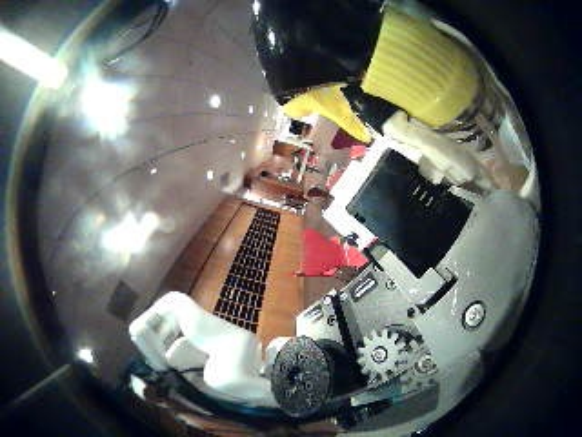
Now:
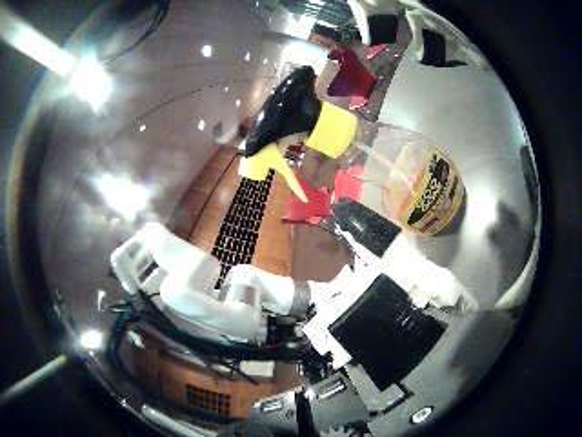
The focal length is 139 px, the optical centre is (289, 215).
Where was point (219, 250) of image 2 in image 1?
[224, 301]
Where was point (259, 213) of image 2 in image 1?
[265, 263]
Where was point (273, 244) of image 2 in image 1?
[283, 297]
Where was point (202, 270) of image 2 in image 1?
[249, 352]
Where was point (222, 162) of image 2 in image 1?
[228, 212]
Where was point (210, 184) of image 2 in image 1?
[215, 233]
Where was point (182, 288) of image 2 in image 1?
[238, 377]
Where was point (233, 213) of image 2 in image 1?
[239, 263]
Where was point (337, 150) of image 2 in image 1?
moved
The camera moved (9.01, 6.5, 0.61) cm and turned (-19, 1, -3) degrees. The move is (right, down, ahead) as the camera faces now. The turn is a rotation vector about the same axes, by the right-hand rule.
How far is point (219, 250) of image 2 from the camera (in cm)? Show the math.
Same point in image 1: (224, 301)
Lens distortion: too large to triangulate
Estimated depth ≈ 261.8 cm
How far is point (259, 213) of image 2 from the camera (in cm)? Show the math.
Same point in image 1: (265, 263)
Lens distortion: small
With the camera's turn undone = (265, 263) rotated by (19, -1, 3) degrees = (263, 214)
Disparity in x = 263 − 259 = 4 px, too small to triangulate
Estimated depth ≈ 329.5 cm
